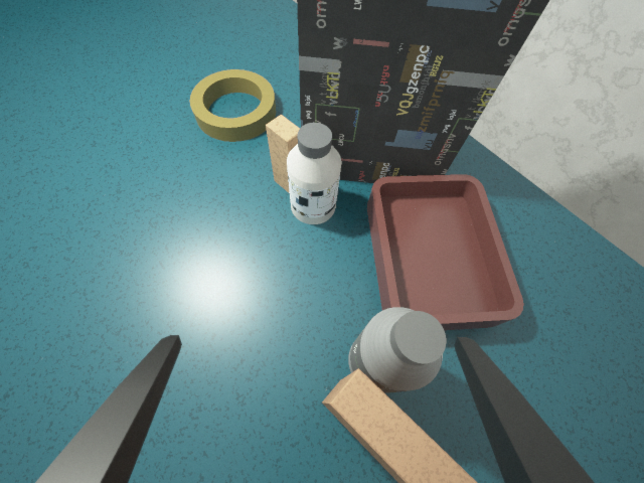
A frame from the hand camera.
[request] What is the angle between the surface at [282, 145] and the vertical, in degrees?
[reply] 1
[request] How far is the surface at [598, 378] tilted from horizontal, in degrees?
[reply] 0
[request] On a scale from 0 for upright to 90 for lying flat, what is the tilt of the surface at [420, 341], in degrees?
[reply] 90
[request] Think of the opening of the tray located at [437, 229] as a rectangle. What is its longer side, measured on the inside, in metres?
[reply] 0.146
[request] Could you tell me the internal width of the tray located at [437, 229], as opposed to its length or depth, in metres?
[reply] 0.108
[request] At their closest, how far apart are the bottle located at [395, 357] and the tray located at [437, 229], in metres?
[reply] 0.006
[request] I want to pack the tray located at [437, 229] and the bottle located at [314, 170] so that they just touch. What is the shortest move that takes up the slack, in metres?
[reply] 0.037
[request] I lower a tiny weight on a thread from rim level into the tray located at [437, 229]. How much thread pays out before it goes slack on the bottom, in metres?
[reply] 0.027
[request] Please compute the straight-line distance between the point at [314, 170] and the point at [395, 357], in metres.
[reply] 0.172
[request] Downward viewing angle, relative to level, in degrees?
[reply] 64
